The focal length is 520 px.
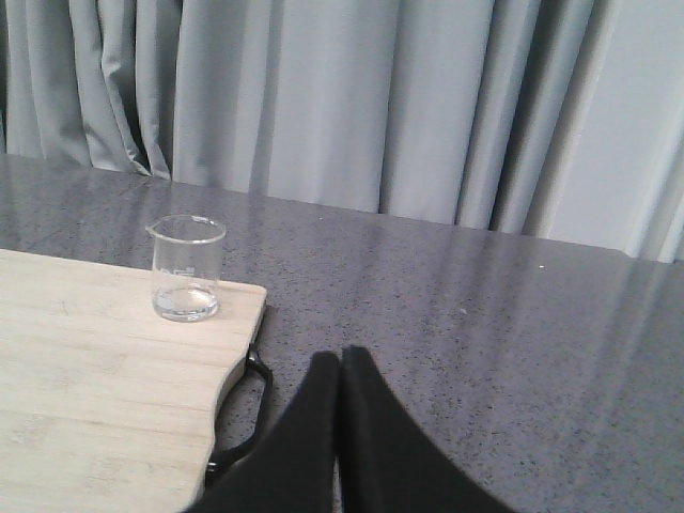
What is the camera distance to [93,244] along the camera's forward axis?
0.500 m

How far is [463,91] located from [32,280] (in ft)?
1.756

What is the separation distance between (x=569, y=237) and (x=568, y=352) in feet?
1.131

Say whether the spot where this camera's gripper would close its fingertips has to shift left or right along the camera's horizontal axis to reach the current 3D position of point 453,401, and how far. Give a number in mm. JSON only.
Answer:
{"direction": "right", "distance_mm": 72}

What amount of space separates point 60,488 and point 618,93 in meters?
0.716

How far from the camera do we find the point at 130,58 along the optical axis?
67.3 centimetres

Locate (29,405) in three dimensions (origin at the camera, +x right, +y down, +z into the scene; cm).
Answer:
(-15.7, 8.0, 26.3)

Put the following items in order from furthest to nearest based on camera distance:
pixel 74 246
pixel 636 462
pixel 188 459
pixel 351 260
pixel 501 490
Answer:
pixel 351 260 → pixel 74 246 → pixel 636 462 → pixel 501 490 → pixel 188 459

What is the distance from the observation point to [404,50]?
0.688 m

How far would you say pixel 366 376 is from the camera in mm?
98

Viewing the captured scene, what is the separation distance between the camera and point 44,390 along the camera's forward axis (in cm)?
27.5

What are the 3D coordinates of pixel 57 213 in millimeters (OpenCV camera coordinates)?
(-305, -34, 558)

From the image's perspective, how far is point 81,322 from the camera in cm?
34.1

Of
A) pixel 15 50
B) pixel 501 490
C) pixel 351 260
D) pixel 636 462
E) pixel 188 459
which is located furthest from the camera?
pixel 15 50

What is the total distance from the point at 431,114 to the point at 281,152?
0.214 m

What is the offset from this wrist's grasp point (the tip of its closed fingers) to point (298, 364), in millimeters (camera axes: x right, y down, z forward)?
(-33, 52, 248)

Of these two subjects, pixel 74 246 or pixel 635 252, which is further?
pixel 635 252

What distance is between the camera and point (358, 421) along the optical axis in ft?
0.275

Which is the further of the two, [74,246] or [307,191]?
[307,191]

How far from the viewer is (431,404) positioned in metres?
0.346

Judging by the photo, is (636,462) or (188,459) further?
(636,462)

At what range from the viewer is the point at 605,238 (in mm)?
744

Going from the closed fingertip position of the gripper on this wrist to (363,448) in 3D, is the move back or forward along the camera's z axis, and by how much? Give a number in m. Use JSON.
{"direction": "back", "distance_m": 0.041}

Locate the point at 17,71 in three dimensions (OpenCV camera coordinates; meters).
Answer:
(-0.430, -0.228, 0.691)

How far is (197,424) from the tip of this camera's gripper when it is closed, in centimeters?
17.8

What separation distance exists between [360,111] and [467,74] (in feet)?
0.474

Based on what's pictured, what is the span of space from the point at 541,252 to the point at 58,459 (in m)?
0.600
